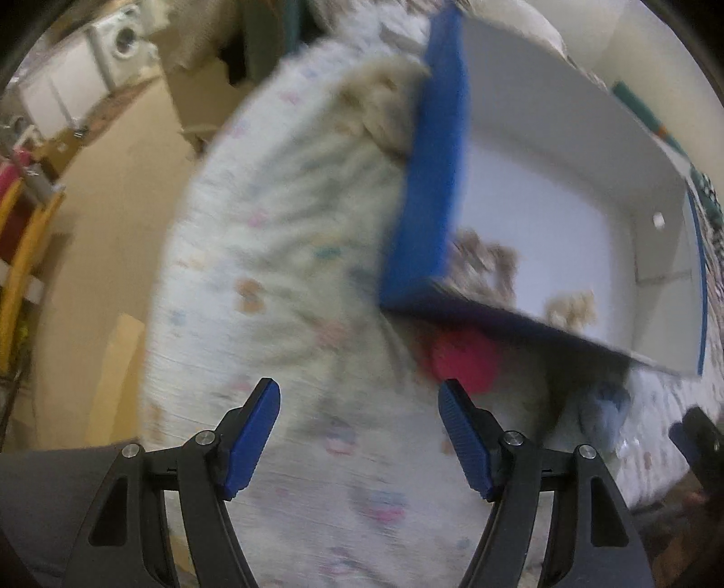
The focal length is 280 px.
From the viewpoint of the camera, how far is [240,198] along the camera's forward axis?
0.213 meters

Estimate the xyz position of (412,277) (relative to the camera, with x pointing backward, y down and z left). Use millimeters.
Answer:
(-116, -13, -23)

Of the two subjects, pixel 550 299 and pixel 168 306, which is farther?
pixel 550 299

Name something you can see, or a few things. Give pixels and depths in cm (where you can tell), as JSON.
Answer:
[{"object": "patterned bedspread", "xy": [271, 280], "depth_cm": 19.1}, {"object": "blue-edged white box", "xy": [430, 181]}]

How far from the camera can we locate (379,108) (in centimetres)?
21.0

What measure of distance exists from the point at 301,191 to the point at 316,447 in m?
0.199

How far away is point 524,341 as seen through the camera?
0.660ft

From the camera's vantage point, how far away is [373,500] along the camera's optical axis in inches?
5.77

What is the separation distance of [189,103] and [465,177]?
2.913ft

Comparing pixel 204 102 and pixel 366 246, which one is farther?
pixel 204 102

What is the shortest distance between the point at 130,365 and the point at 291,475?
1.860 feet

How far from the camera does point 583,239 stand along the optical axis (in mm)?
223

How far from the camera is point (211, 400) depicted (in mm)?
154

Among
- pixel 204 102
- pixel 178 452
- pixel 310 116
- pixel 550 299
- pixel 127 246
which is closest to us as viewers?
pixel 178 452

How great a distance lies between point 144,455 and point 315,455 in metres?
0.114

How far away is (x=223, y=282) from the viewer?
183 mm

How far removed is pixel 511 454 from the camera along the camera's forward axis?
0.063m

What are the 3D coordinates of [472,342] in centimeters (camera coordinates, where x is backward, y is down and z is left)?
(-16.2, 2.1, -7.0)
